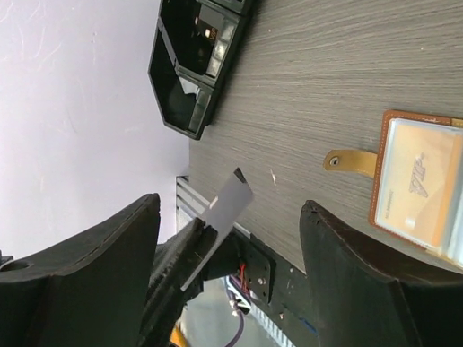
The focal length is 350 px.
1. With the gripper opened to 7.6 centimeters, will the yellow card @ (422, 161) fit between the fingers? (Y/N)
Y
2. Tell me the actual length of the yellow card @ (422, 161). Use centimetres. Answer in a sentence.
Measured end to end, the yellow card @ (422, 161) is approximately 9.1 centimeters.
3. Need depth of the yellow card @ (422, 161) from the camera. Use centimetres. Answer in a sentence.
The yellow card @ (422, 161) appears at a camera distance of 26.4 centimeters.
